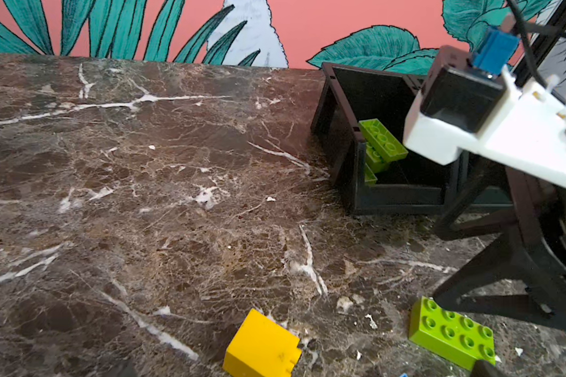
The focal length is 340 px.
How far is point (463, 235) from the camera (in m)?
0.259
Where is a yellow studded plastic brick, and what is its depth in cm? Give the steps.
Pixel: (263, 354)
Endpoints: (234, 337), (290, 374)
Span in the image = √((290 − 234)² + (374 − 337)²) = 67 px
Actual span ≈ 4.3 cm
Depth = focal length × actual span / span in the image = 340 × 4.3 / 67 = 21.8 cm
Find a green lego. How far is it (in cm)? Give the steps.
Pixel: (443, 331)
Endpoints: (410, 315), (495, 357)
Span in the image = √((495 − 410)² + (357 − 315)²) = 95 px
Actual span ≈ 7.3 cm
Depth = focal length × actual span / span in the image = 340 × 7.3 / 95 = 26.1 cm
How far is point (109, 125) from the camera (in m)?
0.364
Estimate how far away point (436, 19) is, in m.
0.638
